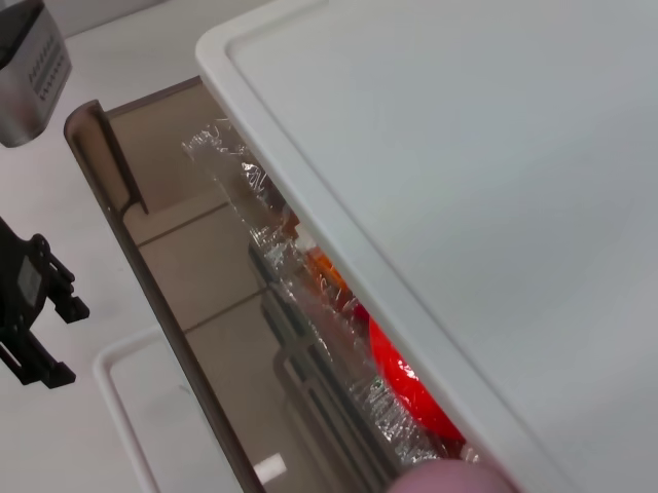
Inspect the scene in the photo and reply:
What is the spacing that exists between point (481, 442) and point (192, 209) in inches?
8.43

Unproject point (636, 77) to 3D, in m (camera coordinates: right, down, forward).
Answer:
(0.151, -0.076, 0.299)

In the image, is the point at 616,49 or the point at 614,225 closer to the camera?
the point at 614,225

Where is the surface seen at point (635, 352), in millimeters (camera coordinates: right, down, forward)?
(114, 40, 228)

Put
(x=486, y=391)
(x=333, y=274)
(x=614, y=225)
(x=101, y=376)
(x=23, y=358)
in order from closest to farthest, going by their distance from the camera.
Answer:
(x=486, y=391) < (x=614, y=225) < (x=333, y=274) < (x=23, y=358) < (x=101, y=376)

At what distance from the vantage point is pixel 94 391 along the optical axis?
514 mm

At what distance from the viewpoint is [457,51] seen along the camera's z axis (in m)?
0.31

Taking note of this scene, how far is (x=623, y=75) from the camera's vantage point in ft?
0.98

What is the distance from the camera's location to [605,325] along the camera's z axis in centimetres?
23.4

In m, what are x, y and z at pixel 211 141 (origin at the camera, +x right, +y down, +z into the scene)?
(-0.054, -0.053, 0.339)

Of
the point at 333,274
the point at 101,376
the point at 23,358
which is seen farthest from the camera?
the point at 101,376

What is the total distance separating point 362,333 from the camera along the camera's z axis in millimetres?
291

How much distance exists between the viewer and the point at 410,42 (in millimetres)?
317

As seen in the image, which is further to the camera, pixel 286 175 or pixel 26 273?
pixel 26 273

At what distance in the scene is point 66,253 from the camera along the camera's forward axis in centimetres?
58.5

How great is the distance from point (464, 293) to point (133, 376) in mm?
355

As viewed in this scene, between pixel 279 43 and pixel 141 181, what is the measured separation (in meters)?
0.10

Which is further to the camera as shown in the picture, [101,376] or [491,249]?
[101,376]

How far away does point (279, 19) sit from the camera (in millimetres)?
329

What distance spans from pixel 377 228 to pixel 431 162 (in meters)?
0.04

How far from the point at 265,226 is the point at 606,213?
156 mm

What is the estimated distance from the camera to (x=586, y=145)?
0.912 feet

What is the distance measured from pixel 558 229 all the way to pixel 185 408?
34.4 centimetres
